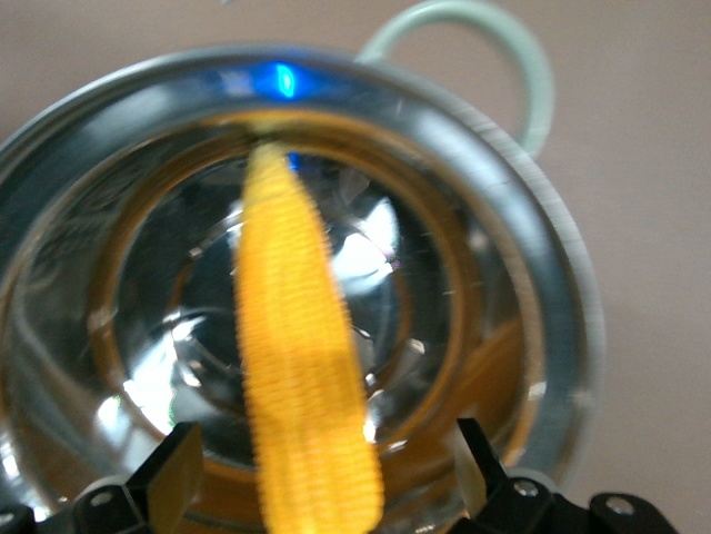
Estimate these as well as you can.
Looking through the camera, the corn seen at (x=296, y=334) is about 0.195 m away.
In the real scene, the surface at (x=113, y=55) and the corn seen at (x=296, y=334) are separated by 0.195 m, point to point.
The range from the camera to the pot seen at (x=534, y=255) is 0.160 m.
